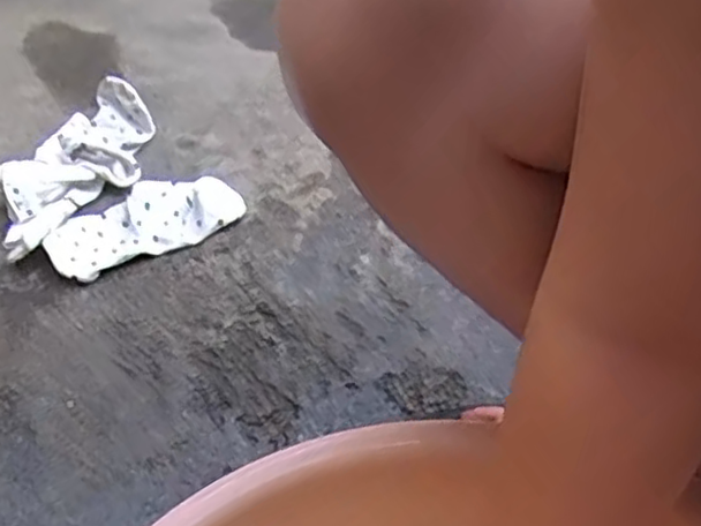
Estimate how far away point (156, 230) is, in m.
0.757
